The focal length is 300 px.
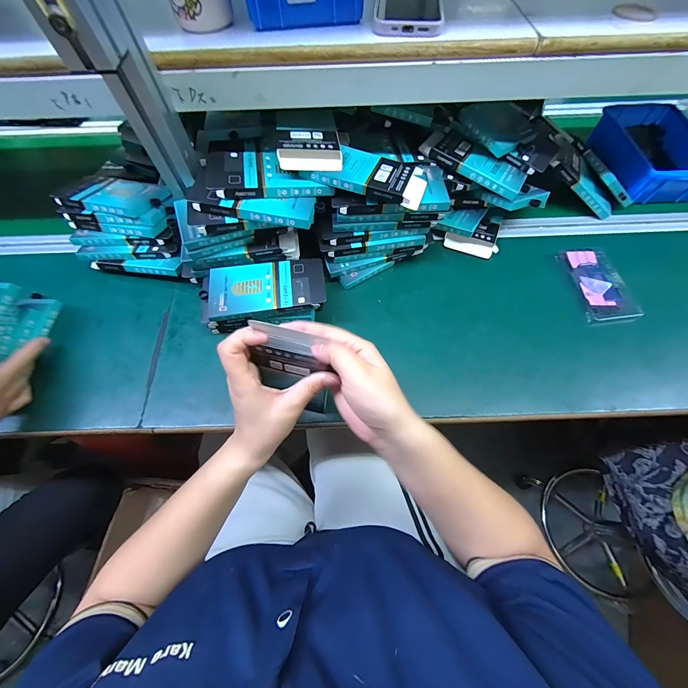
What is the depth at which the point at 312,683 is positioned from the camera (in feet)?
0.550

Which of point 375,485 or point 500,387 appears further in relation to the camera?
point 375,485

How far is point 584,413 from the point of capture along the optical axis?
36.2cm

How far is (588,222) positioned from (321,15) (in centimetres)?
49.4

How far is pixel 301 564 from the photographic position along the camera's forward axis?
0.902ft

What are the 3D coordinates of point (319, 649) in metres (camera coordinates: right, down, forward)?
(-0.015, 0.190, 0.186)

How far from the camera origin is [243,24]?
349 mm

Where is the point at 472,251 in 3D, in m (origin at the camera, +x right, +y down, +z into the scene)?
(0.204, -0.146, 0.475)

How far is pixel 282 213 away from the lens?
357 millimetres

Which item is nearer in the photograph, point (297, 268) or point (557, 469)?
point (297, 268)

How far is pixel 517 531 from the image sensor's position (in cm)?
28.9

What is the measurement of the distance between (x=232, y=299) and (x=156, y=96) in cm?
22.2

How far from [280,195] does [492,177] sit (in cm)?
28.8

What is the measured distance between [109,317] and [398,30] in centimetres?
51.1

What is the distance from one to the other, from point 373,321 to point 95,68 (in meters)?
0.371

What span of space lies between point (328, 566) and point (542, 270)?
47.8cm

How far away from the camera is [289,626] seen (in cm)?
20.7

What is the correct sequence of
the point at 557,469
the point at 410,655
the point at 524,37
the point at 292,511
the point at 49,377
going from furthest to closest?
the point at 557,469
the point at 292,511
the point at 49,377
the point at 524,37
the point at 410,655

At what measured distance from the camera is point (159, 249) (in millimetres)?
442

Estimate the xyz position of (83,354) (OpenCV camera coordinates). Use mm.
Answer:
(-365, 15, 419)

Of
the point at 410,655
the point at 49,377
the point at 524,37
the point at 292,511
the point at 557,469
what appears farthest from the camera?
the point at 557,469

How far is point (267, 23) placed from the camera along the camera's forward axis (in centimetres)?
31.6

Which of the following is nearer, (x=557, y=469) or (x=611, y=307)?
(x=611, y=307)
